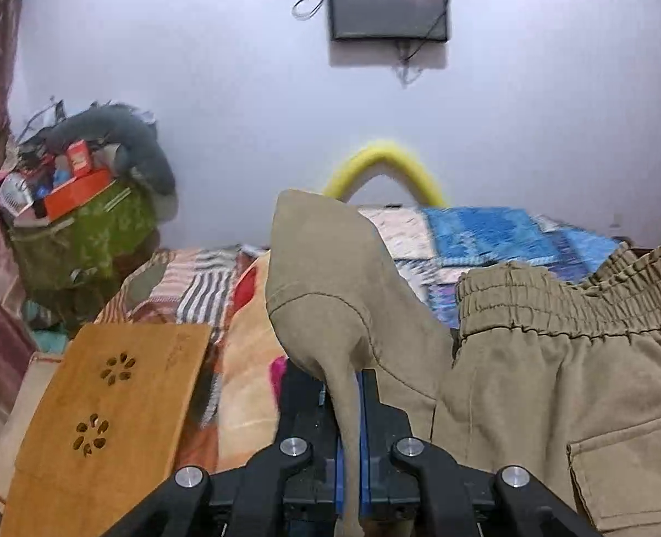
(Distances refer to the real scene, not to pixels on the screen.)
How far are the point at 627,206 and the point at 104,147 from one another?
2397 millimetres

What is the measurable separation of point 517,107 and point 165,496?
1.444 meters

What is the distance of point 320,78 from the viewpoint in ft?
3.546

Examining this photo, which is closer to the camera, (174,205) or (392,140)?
(392,140)

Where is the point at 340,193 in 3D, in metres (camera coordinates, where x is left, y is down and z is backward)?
(-0.036, -0.298, -1.319)

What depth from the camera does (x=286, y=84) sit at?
3.591 ft

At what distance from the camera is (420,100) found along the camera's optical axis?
1.106 metres

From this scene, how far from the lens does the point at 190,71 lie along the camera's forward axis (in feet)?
3.443

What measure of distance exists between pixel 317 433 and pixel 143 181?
140.4 cm

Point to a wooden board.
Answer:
[108, 430]

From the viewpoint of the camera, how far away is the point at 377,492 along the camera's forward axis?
60 millimetres

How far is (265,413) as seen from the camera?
0.379 meters

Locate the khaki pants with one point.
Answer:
(541, 381)

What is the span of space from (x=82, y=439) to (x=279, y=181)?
1.136 meters

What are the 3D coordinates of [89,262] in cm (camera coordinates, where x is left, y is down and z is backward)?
(86.9, -4.0, -99.7)

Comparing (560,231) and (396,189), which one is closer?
(560,231)

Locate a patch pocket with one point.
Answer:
(635, 469)

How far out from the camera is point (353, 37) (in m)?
0.937

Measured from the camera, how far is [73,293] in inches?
45.38

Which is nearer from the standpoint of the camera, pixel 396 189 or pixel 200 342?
pixel 200 342
